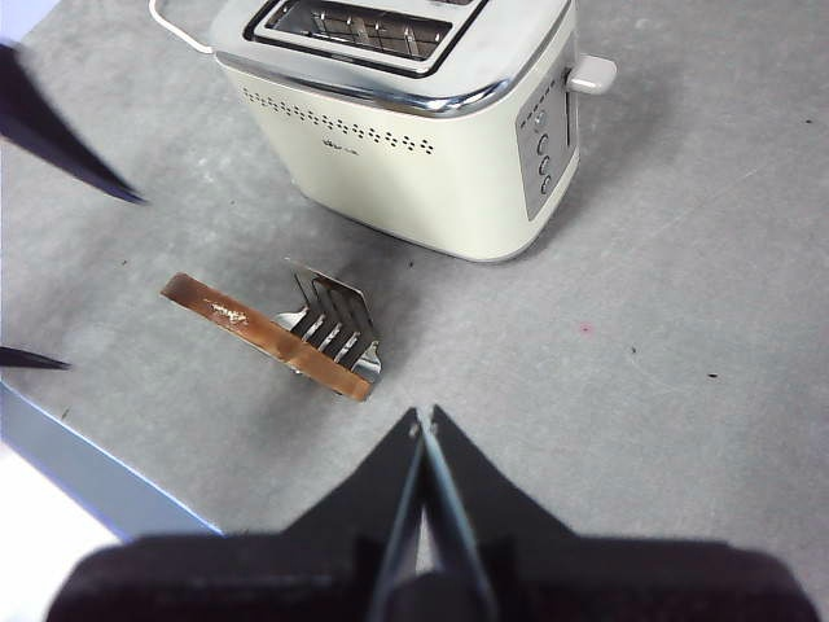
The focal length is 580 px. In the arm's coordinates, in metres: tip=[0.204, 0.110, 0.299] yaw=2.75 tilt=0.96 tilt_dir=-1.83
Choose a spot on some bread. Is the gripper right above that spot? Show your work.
Bread: at (261, 331)
Where the gripper would land: (509, 609)
Gap right in the image ≈ -0.125 m
Gap up in the image ≈ 0.133 m
Image right, in the arm's axes = (cos(yaw), sin(yaw)) = (cos(2.75), sin(2.75)) = (-0.924, 0.382)
Image up, in the arm's axes = (-sin(yaw), cos(yaw)) = (-0.382, -0.924)
Move = gap right * image right + gap up * image up = -0.125 * (-0.924, 0.382) + 0.133 * (-0.382, -0.924) = (0.065, -0.171) m
New position = tip + move = (0.204, 0.110) + (0.065, -0.171) = (0.269, -0.061) m
Length of the move = sqrt(0.065^2 + (-0.171)^2) = 0.183 m
Lined up (within 0.02 m)? 0.183 >= 0.02, so no
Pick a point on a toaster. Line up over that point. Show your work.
Toaster: at (415, 117)
Where the gripper would land: (509, 609)
Gap right in the image ≈ -0.026 m
Gap up in the image ≈ 0.242 m
Image right, in the arm's axes = (cos(yaw), sin(yaw)) = (cos(2.75), sin(2.75)) = (-0.924, 0.382)
Image up, in the arm's axes = (-sin(yaw), cos(yaw)) = (-0.382, -0.924)
Move = gap right * image right + gap up * image up = -0.026 * (-0.924, 0.382) + 0.242 * (-0.382, -0.924) = (-0.068, -0.234) m
New position = tip + move = (0.204, 0.110) + (-0.068, -0.234) = (0.136, -0.124) m
Length of the move = sqrt((-0.068)^2 + (-0.234)^2) = 0.244 m
Lined up to begin with (within 0.02 m)? 0.244 >= 0.02, so no
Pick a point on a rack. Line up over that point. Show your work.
Rack: at (330, 318)
Where the gripper would land: (509, 609)
Gap right in the image ≈ -0.129 m
Gap up in the image ≈ 0.215 m
Image right, in the arm's axes = (cos(yaw), sin(yaw)) = (cos(2.75), sin(2.75)) = (-0.924, 0.382)
Image up, in the arm's axes = (-sin(yaw), cos(yaw)) = (-0.382, -0.924)
Move = gap right * image right + gap up * image up = -0.129 * (-0.924, 0.382) + 0.215 * (-0.382, -0.924) = (0.037, -0.248) m
New position = tip + move = (0.204, 0.110) + (0.037, -0.248) = (0.241, -0.138) m
Length of the move = sqrt(0.037^2 + (-0.248)^2) = 0.251 m
Lined up to begin with (within 0.02 m)? 0.251 >= 0.02, so no
